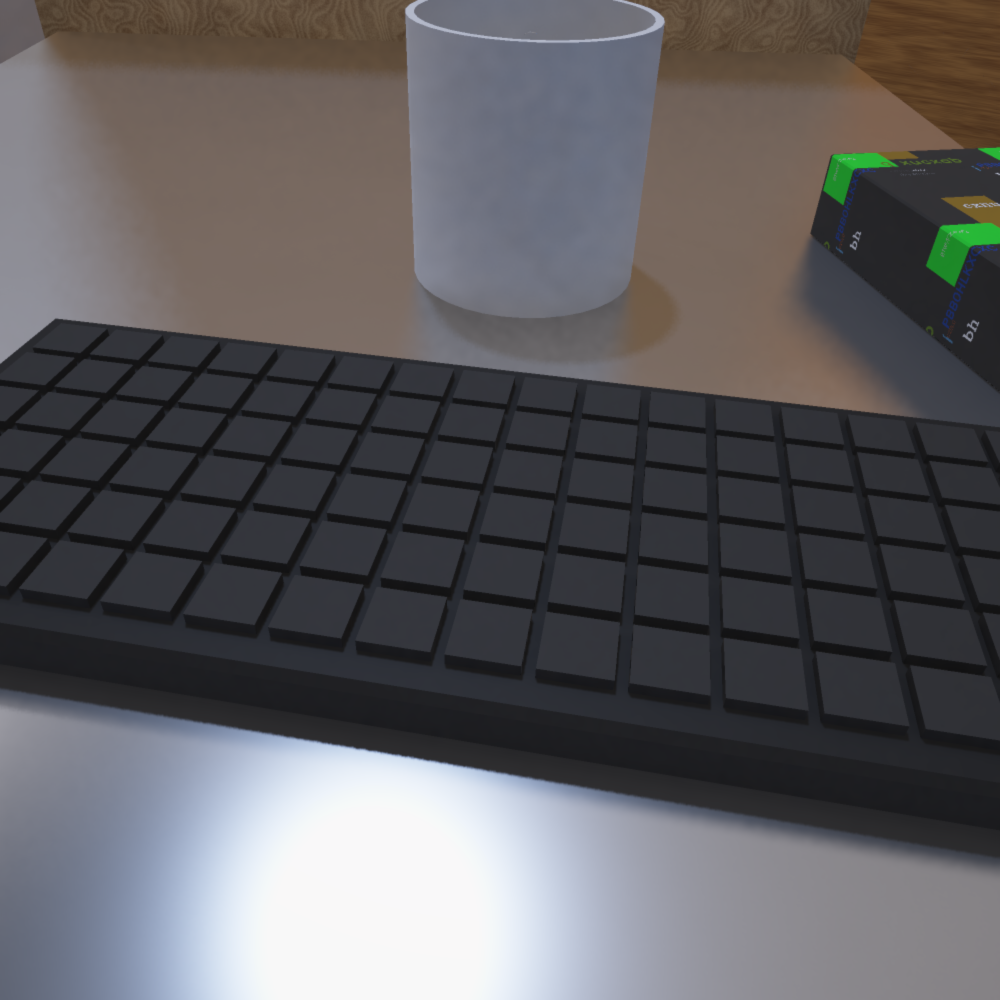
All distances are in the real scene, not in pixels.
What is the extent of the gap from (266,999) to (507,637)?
3.05 inches

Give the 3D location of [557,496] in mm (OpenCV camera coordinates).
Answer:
(15, -1, 223)

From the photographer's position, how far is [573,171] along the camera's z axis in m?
0.295

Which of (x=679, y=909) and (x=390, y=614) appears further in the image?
(x=390, y=614)

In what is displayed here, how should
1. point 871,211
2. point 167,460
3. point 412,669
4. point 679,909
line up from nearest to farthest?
1. point 679,909
2. point 412,669
3. point 167,460
4. point 871,211

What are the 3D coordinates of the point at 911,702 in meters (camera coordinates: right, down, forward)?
(0.083, 0.041, 0.175)

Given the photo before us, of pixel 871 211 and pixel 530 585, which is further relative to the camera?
pixel 871 211

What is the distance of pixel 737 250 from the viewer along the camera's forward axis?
0.382 m

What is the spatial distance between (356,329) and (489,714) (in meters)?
0.186

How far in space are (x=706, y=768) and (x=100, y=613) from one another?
0.132 meters

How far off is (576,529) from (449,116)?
0.535ft

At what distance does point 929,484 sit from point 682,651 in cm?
9.9

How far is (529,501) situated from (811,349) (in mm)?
155

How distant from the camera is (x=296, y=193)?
1.377ft

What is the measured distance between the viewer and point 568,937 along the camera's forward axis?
0.495 ft

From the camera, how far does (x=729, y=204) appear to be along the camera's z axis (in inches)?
16.73

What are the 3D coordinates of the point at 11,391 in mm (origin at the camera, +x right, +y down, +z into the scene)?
(-140, -31, 248)

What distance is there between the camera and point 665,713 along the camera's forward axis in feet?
0.562

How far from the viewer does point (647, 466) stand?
0.232 metres

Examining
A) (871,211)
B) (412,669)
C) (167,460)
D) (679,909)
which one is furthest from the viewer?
(871,211)

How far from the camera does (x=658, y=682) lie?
174 millimetres

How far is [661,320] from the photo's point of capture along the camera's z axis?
32.9 centimetres

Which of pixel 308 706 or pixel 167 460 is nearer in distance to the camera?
pixel 308 706
